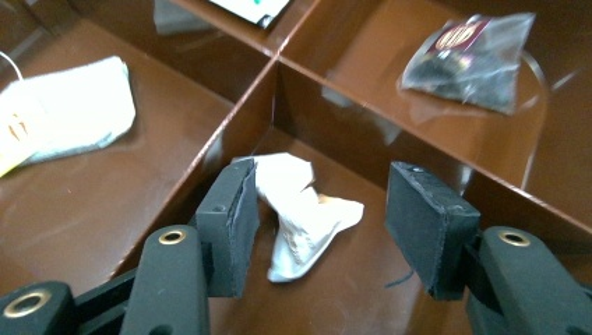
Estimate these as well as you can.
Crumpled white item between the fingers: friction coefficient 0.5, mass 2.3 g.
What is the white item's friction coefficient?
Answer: It is 0.5.
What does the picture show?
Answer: A black gripper reaches into a brown compartmented box, with a crumpled white item between its fingers, a pale packet on the left and a dark see-through pouch at the upper right.
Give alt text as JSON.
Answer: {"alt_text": "Black gripper fingers on either side of a crumpled white item in a divided brown box"}
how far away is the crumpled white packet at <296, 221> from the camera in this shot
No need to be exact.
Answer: 11 cm
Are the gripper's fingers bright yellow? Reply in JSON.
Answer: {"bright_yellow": false, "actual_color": "black"}
